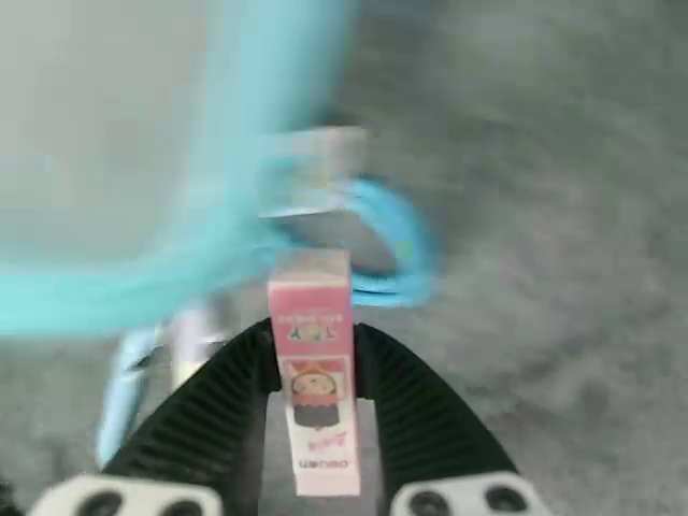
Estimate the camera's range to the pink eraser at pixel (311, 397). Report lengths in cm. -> approx. 12.5cm
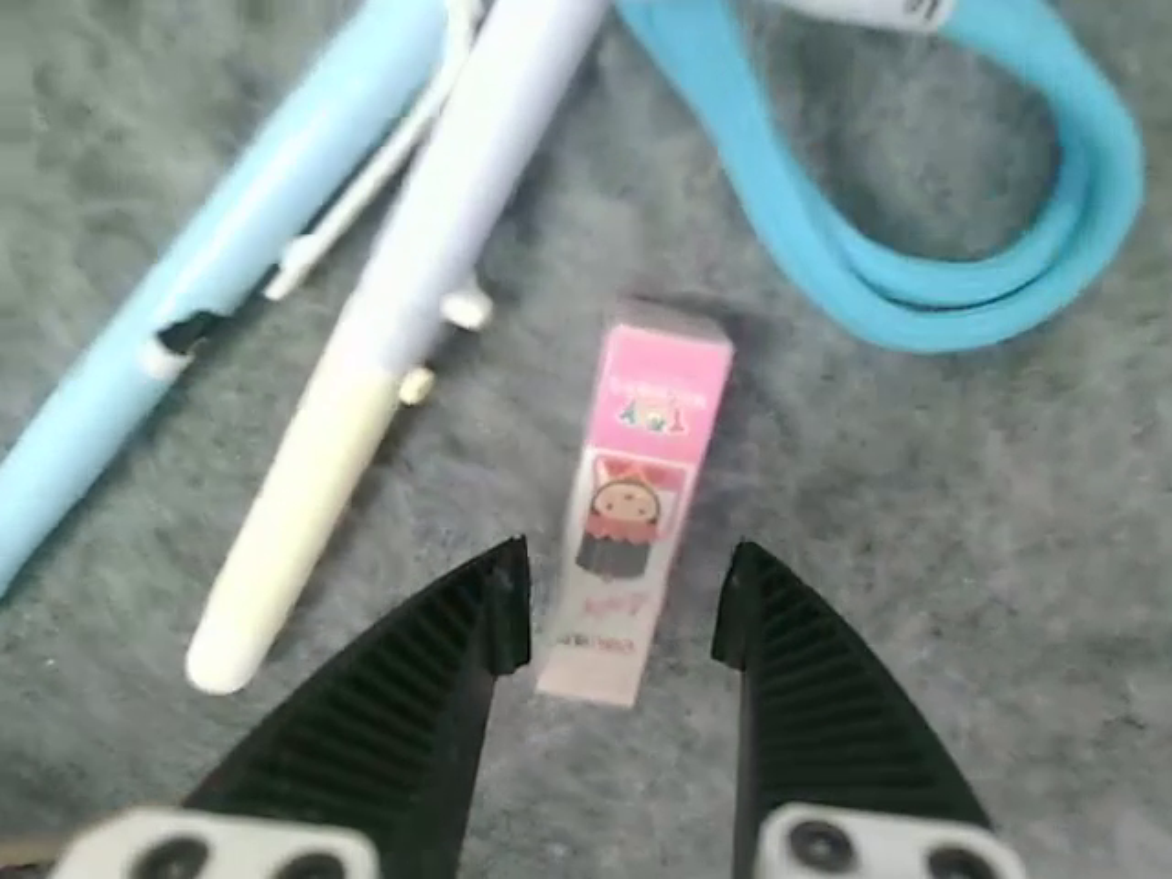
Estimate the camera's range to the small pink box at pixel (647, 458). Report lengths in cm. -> approx. 11.4cm
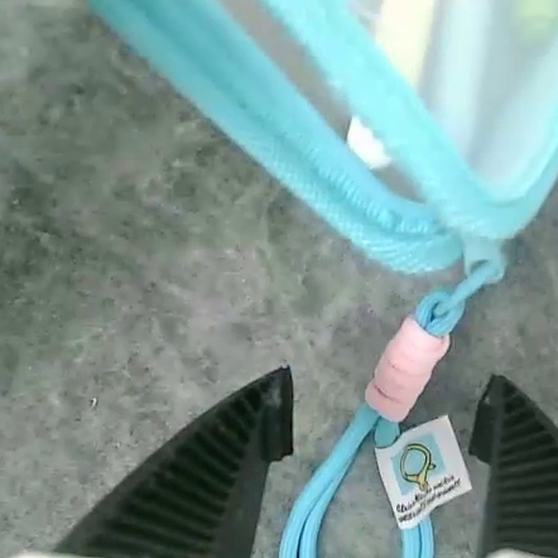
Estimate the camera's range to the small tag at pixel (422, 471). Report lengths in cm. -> approx. 19.4cm
